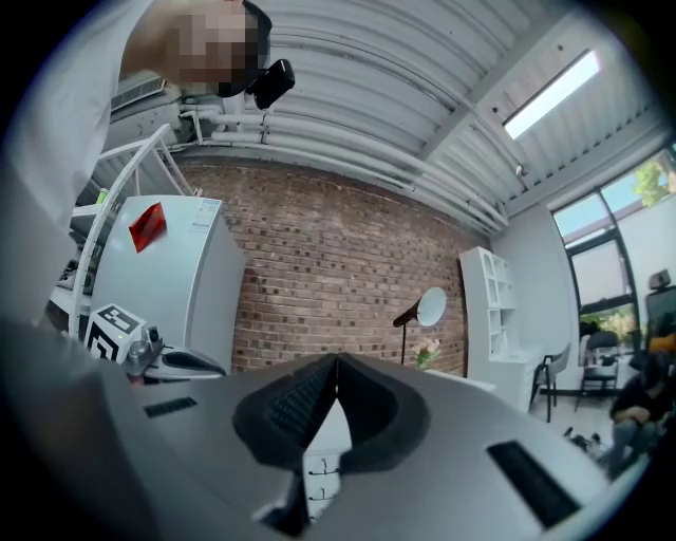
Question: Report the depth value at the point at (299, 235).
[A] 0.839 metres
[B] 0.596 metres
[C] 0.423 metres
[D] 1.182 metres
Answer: D

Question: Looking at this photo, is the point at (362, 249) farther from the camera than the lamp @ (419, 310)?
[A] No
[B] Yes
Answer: B

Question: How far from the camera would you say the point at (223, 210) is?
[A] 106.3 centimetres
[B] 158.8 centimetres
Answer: A

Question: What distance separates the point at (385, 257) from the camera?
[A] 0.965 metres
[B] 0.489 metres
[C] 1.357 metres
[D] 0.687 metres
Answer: C

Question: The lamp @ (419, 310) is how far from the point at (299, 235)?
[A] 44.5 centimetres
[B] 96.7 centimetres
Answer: B

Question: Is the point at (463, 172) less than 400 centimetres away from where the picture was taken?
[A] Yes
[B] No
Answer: A

